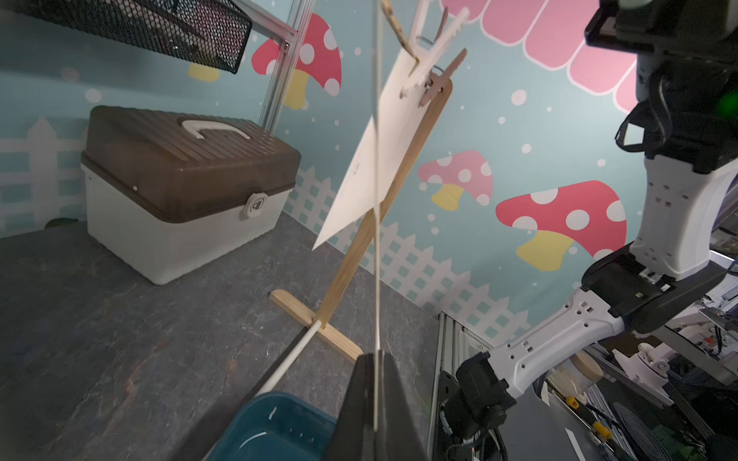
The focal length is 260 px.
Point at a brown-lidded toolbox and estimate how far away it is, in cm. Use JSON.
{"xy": [190, 179], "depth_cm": 36.5}
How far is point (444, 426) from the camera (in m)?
0.468
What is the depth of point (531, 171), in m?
0.613
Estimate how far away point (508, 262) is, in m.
0.687
